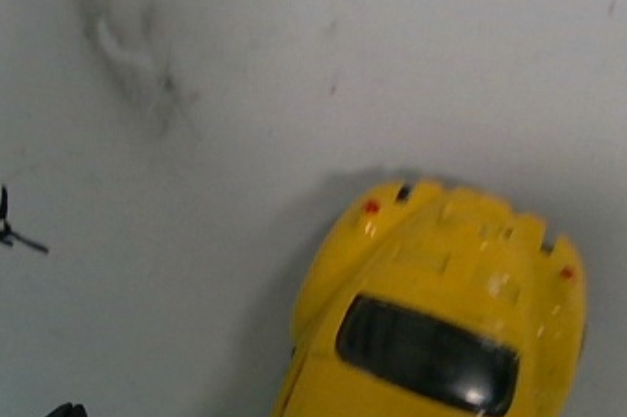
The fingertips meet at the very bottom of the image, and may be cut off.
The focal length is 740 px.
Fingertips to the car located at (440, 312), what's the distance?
17 millimetres
